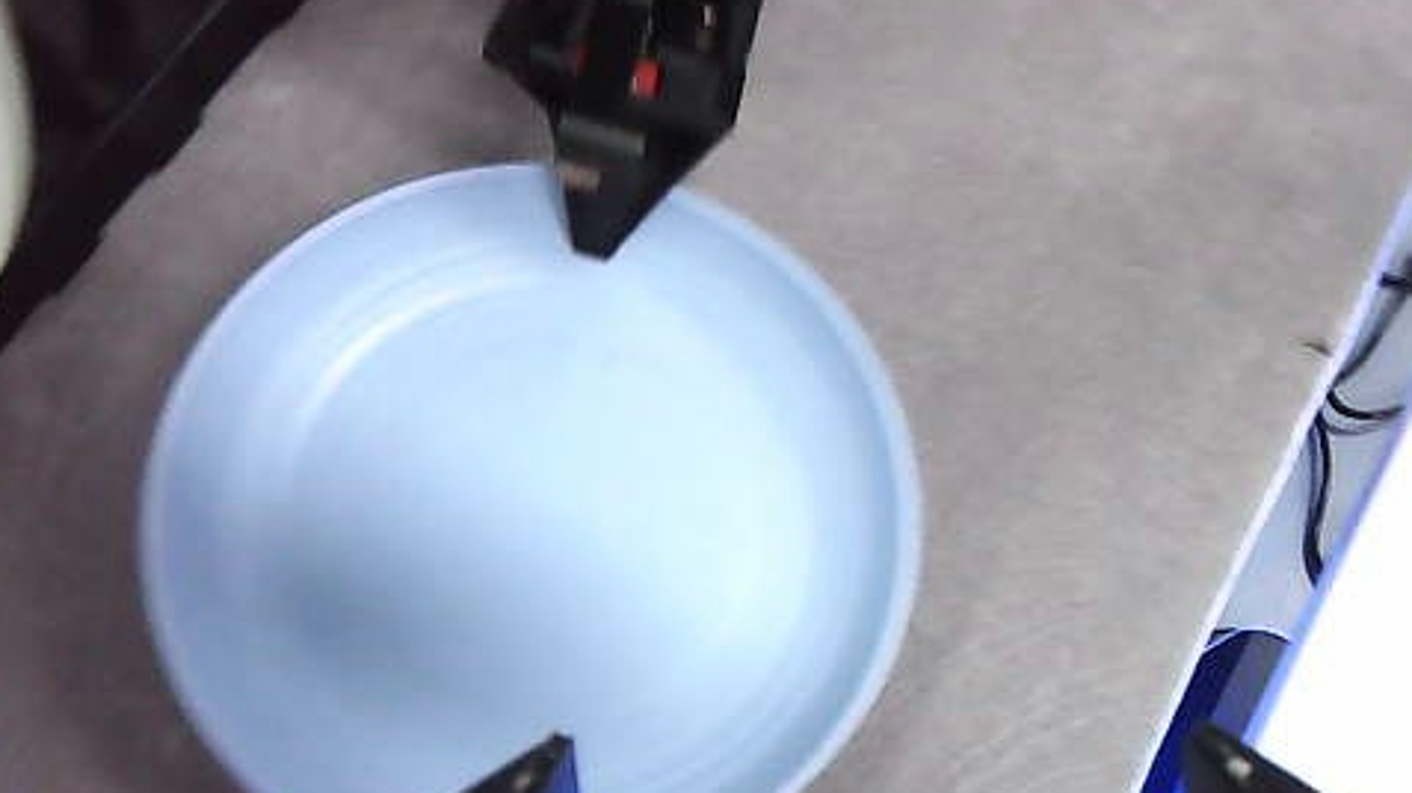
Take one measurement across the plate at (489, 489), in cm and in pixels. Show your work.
Real size ~ 21.3 cm
Edges: (149, 467), (916, 581)
Apparent size = sqrt((916 - 149)**2 + (581 - 467)**2) = 775 px
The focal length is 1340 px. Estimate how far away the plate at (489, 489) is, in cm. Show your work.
Depth = focal length * real size / apparent size = 1340 * 21.3 / 775 = 36.8 cm
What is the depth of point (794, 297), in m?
0.394
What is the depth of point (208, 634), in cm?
36.4
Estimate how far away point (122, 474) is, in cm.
39.0
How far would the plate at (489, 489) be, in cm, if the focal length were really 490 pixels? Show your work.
Depth = focal length * real size / apparent size = 490 * 21.3 / 775 = 13.5 cm
